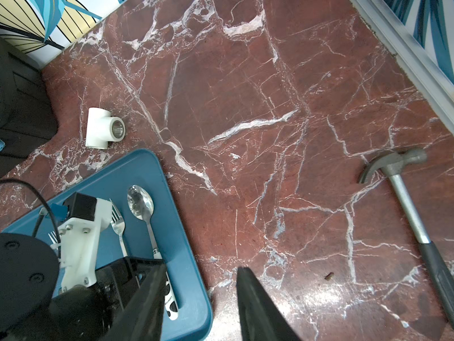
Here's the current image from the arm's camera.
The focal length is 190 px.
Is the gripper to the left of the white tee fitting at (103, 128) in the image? no
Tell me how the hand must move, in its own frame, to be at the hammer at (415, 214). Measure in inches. You'd move 9 inches right, 2 inches down and 4 inches forward.
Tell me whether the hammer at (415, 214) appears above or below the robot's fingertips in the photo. In the photo, the hammer at (415, 214) is above the robot's fingertips.
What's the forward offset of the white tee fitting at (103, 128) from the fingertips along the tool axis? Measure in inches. Still 9 inches.
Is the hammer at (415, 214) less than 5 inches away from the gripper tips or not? no
